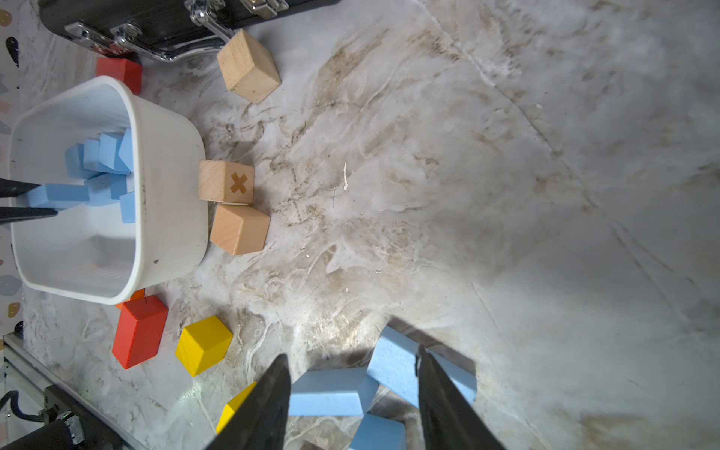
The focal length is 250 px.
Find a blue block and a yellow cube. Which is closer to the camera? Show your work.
Blue block: at (328, 392), depth: about 16.3 cm
Yellow cube: at (206, 338), depth: about 21.8 cm
Compare the depths: 16.3 < 21.8
Answer: blue block
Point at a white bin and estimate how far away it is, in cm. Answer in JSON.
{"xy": [86, 257], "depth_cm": 31.0}
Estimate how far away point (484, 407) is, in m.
0.152
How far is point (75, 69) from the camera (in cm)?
34.0
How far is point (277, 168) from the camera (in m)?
0.208
